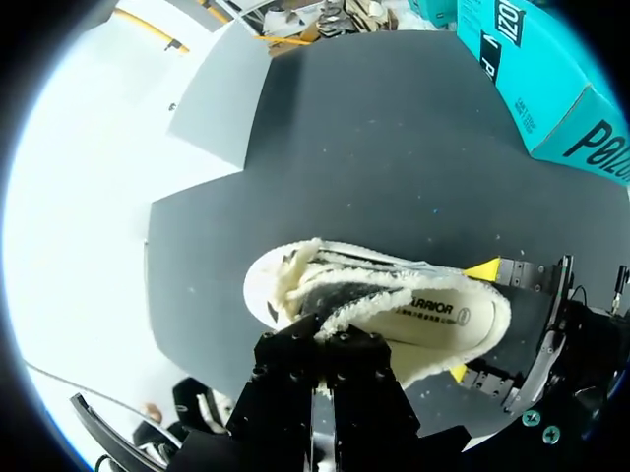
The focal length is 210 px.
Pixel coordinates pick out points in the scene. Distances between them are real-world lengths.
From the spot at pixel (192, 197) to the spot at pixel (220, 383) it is 14.1 in.
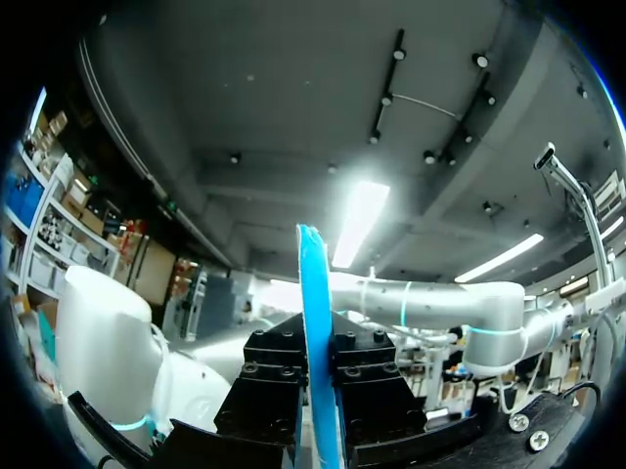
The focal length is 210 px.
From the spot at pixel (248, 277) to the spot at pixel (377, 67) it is 192.6 in.
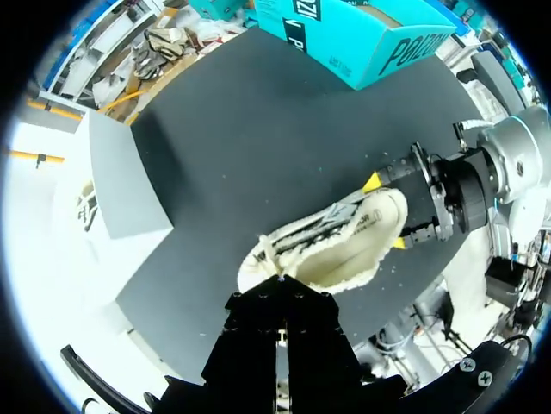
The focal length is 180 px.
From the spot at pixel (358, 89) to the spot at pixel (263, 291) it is 13.1 in.
